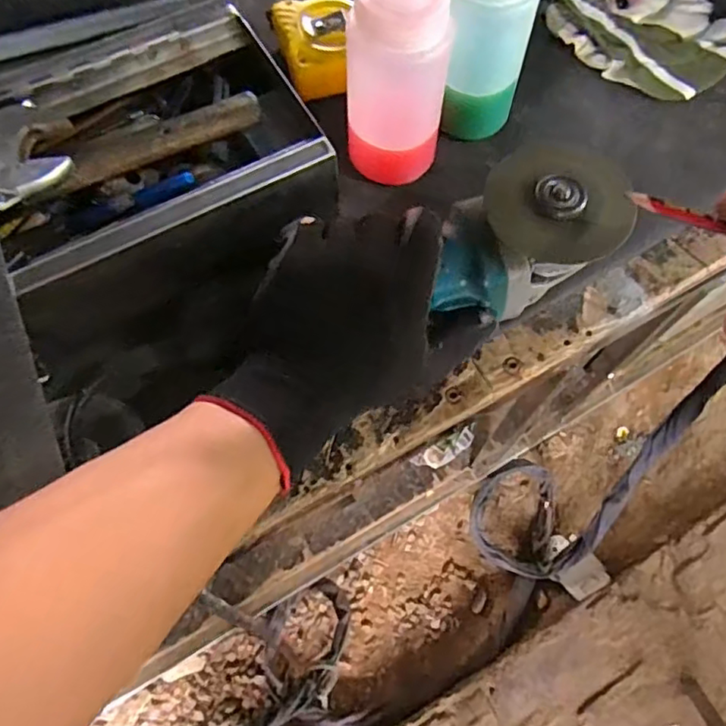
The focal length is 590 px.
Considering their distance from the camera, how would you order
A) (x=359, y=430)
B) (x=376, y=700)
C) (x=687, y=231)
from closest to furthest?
(x=359, y=430) < (x=687, y=231) < (x=376, y=700)

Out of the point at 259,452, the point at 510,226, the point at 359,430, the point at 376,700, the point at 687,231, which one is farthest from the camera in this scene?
the point at 376,700

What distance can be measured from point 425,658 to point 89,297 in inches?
38.49

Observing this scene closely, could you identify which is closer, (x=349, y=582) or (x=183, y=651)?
(x=183, y=651)

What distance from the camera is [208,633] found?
99.1 centimetres

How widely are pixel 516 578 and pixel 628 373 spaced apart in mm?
454

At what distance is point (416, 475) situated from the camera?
1057 millimetres

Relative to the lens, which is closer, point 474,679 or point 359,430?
point 359,430

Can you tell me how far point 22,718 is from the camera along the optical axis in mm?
205

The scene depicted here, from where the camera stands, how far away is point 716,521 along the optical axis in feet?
3.595

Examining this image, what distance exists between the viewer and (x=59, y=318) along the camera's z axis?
38.8 centimetres

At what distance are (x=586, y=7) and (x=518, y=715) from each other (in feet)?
3.472

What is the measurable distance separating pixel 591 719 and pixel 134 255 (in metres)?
1.060

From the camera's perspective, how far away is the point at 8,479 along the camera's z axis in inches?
11.85

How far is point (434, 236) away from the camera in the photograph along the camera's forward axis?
0.338 metres

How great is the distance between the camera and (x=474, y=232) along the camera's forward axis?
0.354 m

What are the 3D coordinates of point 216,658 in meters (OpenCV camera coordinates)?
(-0.259, 0.527, 1.099)

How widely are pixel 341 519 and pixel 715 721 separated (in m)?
0.628

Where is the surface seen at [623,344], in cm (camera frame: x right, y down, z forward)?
(48.2, -3.4, 105.6)

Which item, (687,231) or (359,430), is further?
(687,231)

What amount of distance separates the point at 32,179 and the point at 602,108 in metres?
0.425

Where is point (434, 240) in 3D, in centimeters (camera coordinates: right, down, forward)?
(4.2, -7.1, 33.7)

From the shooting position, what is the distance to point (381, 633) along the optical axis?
3.708ft
